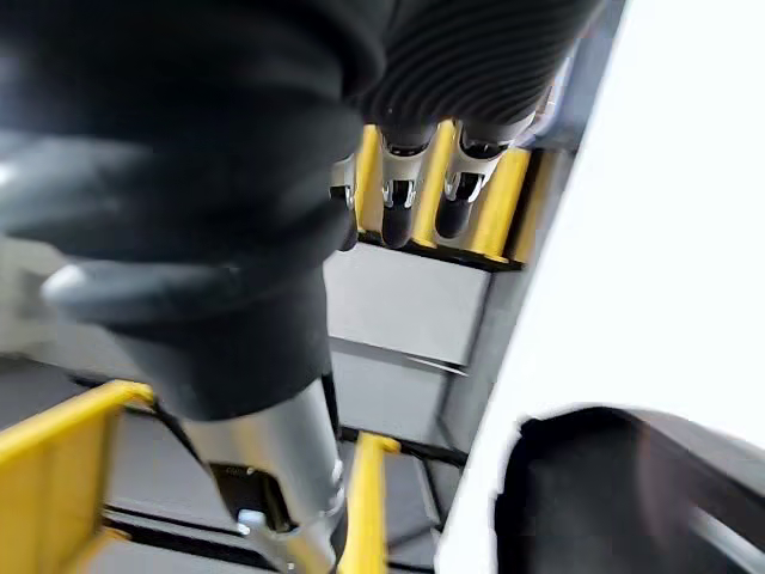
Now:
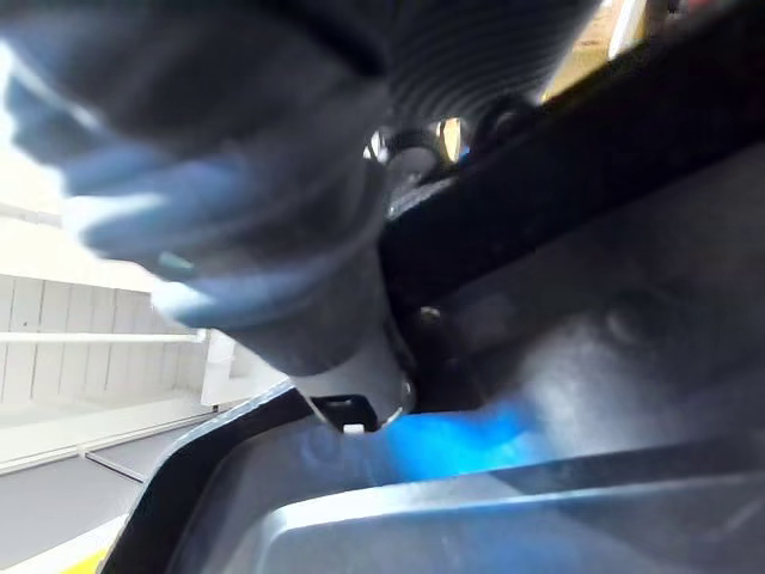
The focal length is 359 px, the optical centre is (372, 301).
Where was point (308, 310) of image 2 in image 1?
moved
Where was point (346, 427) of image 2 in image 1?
on the gripper
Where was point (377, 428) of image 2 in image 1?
on the gripper
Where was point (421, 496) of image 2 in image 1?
out of view
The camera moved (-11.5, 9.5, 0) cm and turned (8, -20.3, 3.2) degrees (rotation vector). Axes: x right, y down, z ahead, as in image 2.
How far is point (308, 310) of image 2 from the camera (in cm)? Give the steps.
Same point in image 1: it moved, so can't triangulate
Depth by eye ~ 7.2 cm
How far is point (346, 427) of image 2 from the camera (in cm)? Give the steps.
Same point in image 1: it moves with the camera, so can't triangulate
Depth by eye ~ 11.3 cm
